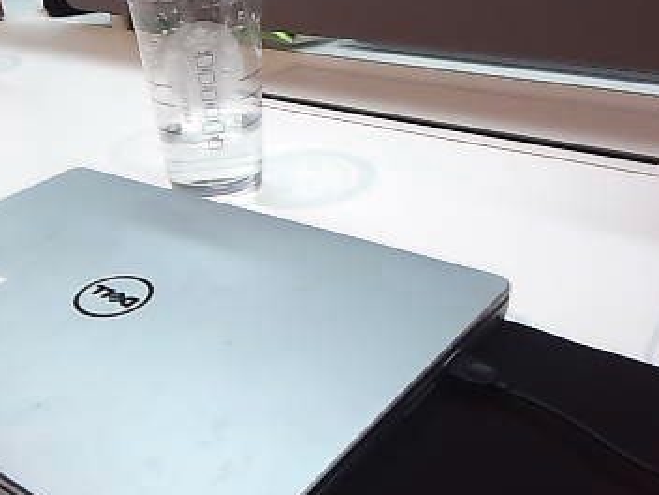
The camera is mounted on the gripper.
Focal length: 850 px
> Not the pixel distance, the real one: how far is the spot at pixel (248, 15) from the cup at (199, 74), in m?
0.045 meters
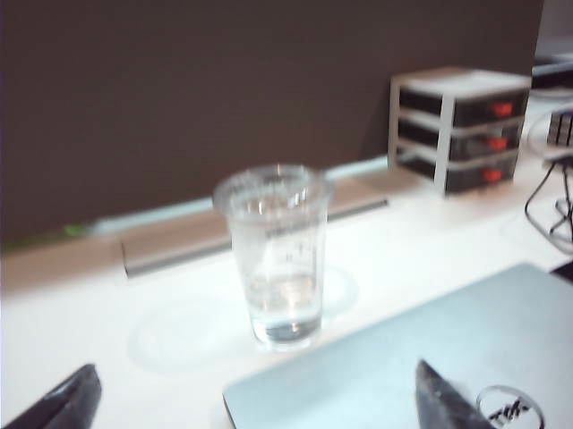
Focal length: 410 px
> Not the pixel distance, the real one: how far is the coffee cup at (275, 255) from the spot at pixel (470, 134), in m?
0.388 meters
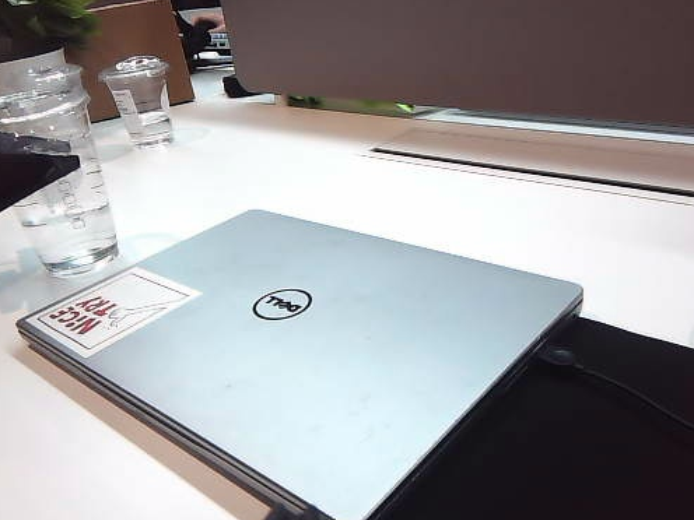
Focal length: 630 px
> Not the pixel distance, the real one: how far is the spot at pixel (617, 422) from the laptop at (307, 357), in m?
0.168 meters
